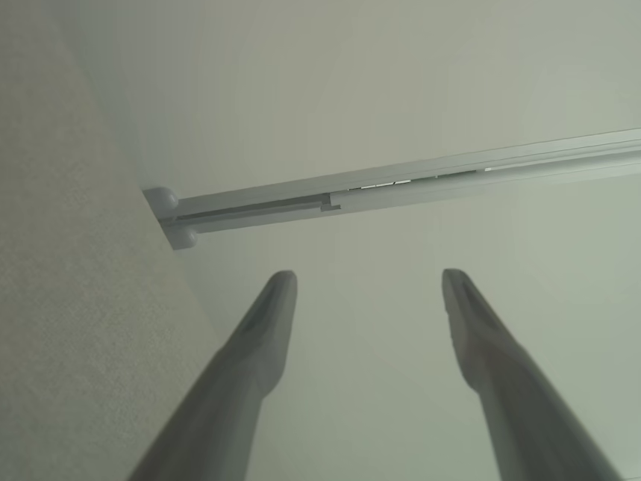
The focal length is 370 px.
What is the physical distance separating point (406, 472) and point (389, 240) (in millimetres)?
765

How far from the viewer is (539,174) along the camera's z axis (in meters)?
0.566

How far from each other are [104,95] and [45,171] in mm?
384

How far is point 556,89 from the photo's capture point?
0.501 m

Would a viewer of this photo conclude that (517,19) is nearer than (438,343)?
Yes

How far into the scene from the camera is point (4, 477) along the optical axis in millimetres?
174

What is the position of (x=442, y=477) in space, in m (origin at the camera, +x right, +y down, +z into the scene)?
(0.361, 0.709, 1.006)

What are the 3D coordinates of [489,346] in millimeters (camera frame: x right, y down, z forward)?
(36, 23, 72)

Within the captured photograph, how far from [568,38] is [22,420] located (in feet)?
2.229

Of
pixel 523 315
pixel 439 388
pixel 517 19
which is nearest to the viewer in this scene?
pixel 517 19

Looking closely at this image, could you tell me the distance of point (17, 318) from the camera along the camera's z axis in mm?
198

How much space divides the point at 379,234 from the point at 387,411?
1.620 ft

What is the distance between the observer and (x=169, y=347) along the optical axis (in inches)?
12.93

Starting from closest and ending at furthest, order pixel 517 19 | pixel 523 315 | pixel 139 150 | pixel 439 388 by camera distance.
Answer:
pixel 517 19 → pixel 139 150 → pixel 523 315 → pixel 439 388

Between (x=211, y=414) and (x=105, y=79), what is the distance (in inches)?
23.84

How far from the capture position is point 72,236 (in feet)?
0.808

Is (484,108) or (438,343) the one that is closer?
(484,108)

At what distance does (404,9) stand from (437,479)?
3.866 feet

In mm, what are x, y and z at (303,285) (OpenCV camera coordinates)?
(-30, 87, 706)

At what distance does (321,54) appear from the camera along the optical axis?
0.509m

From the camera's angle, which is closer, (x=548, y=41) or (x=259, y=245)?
(x=548, y=41)

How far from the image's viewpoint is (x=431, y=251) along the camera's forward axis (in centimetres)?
65.6

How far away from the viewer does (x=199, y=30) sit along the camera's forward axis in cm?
50.6
